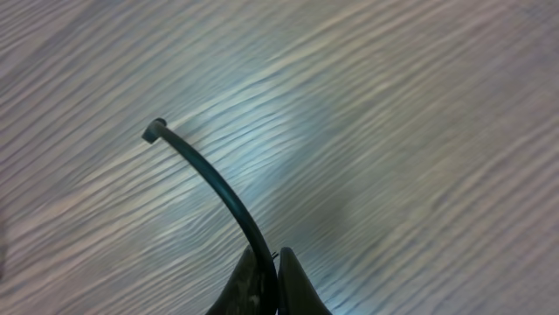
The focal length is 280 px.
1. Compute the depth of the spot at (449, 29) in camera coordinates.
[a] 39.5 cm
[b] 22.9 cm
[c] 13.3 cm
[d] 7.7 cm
b
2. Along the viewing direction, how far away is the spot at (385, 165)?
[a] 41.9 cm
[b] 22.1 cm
b
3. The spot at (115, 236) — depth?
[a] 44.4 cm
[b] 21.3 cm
b
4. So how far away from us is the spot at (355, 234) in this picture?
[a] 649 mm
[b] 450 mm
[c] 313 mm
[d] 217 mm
d
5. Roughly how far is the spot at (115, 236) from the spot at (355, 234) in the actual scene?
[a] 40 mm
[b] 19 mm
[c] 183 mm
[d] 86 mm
c
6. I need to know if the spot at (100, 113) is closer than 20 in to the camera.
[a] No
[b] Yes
b
